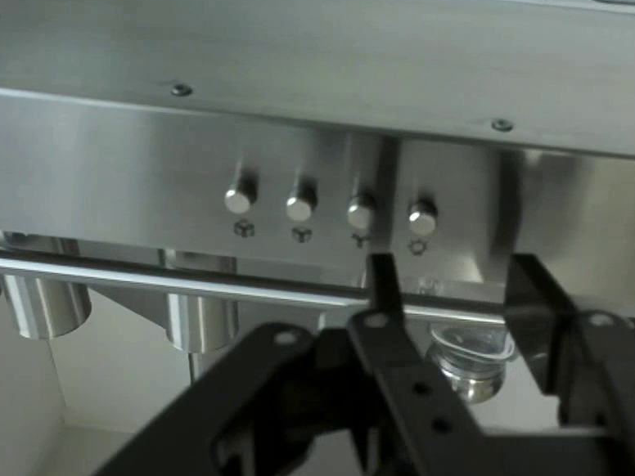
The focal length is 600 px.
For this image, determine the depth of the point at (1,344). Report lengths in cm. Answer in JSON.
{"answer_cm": 81.7}
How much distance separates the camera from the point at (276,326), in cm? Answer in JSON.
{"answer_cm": 12.1}
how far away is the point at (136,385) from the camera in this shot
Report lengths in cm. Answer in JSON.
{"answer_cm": 99.7}
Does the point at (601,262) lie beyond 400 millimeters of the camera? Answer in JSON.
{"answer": false}
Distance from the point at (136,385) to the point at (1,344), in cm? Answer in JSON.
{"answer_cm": 24.0}
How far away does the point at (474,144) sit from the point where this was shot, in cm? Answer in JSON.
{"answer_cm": 15.7}
